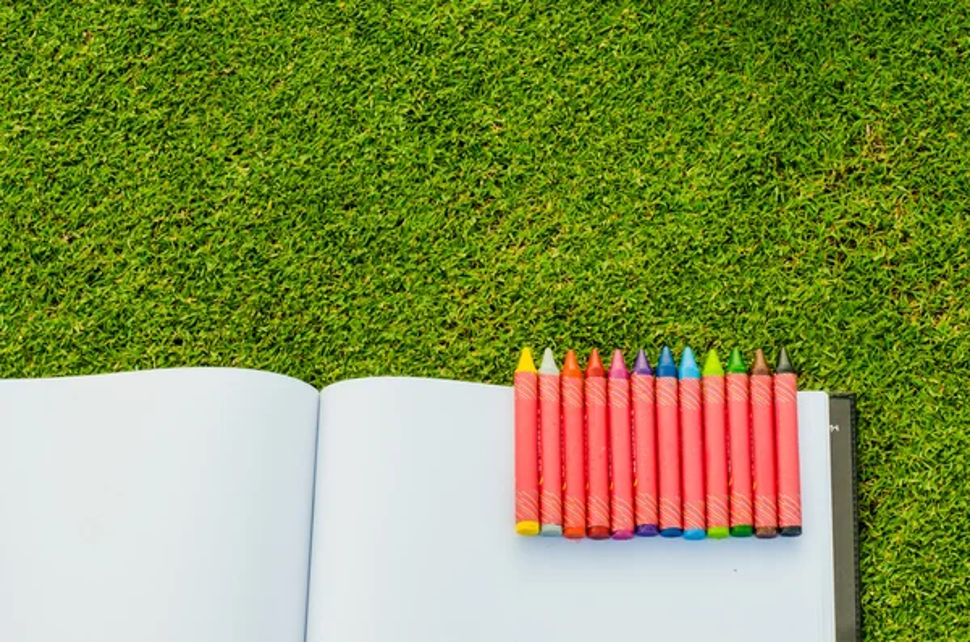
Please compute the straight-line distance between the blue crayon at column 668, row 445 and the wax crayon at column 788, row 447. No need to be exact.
Approx. 0.06 meters

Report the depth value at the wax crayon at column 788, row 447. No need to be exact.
Approx. 0.67 meters

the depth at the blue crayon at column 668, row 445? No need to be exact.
Approx. 0.67 meters

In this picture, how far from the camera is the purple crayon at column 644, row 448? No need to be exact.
Approx. 0.67 meters

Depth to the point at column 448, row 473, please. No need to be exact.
Approx. 0.66 meters

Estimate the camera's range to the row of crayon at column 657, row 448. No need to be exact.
Approx. 0.67 meters

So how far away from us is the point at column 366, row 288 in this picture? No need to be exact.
Approx. 0.76 meters

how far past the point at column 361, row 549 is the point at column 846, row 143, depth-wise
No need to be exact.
Approx. 0.12 meters

